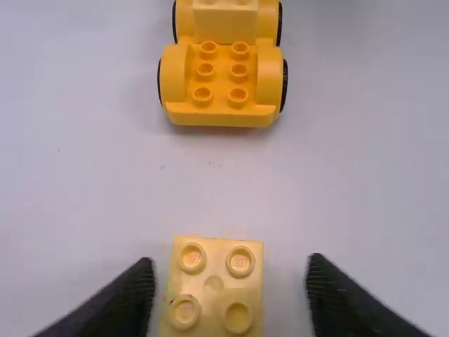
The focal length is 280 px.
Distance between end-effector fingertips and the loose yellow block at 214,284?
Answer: 0.9 centimeters.
